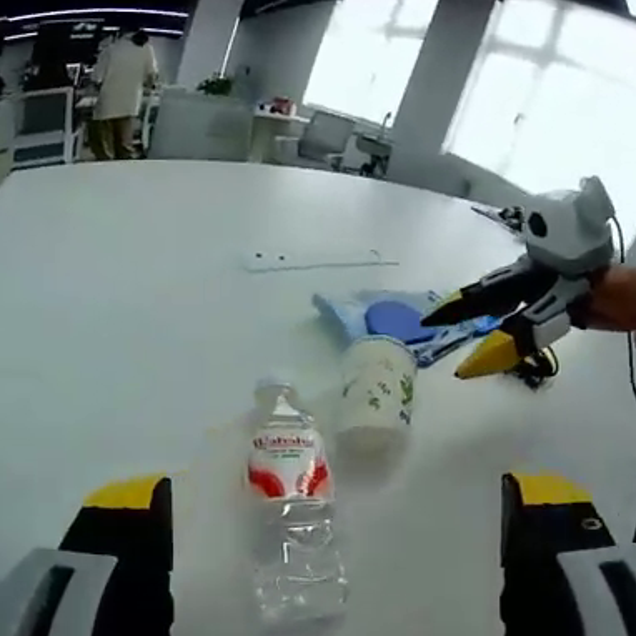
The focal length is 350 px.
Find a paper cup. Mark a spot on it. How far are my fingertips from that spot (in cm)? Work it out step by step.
Where the fingertips would meet: pixel (330, 461), depth ~ 12.4 cm
Paper cup: pixel (380, 363), depth ~ 26.7 cm
Forward = object depth - fingertip depth = 26.7 - 12.4 = 14.3 cm
Right of the fingertips ~ 3.5 cm
Down from the fingertips ~ -2.2 cm
Distance = sqrt(forward**2 + right**2 + down**2) = sqrt(14.3**2 + 3.5**2 + (-2.2)**2) = 14.9 cm
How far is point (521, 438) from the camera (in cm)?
33.8
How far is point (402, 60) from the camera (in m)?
2.77
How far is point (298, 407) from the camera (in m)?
0.23
